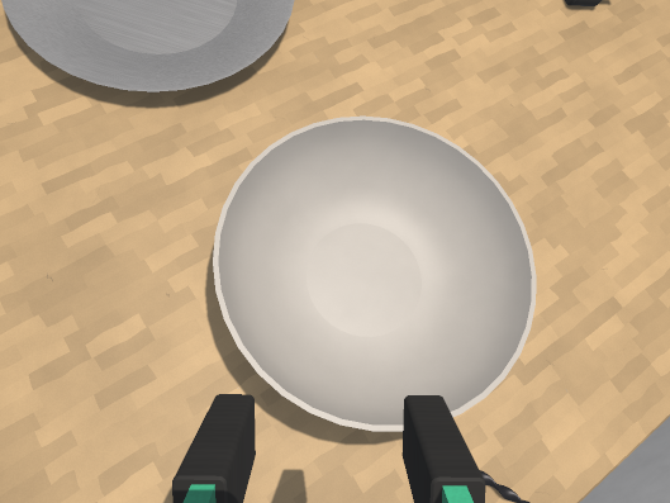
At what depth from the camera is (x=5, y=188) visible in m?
0.314

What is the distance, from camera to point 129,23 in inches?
14.42

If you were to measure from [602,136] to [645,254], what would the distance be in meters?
0.104

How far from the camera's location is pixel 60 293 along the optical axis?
297 mm

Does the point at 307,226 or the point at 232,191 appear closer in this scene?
the point at 232,191

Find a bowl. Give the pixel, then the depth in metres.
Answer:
(374,271), 0.330 metres

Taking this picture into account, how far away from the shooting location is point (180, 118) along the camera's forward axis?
350 mm

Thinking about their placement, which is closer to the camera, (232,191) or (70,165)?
(232,191)

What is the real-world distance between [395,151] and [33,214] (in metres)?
0.240

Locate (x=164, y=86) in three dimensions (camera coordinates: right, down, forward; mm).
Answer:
(-118, -114, 335)

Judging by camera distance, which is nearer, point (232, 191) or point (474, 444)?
point (232, 191)

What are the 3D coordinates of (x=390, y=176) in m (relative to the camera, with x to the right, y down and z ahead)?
(0.039, -0.052, 0.340)

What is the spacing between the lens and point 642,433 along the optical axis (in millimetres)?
325

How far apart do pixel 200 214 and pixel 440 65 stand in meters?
0.233

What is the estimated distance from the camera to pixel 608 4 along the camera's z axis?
0.461 meters

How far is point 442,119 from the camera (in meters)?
0.386

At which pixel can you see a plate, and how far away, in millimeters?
[148,8], 374 millimeters

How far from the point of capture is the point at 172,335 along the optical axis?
29.9cm

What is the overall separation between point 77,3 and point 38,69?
0.207 feet
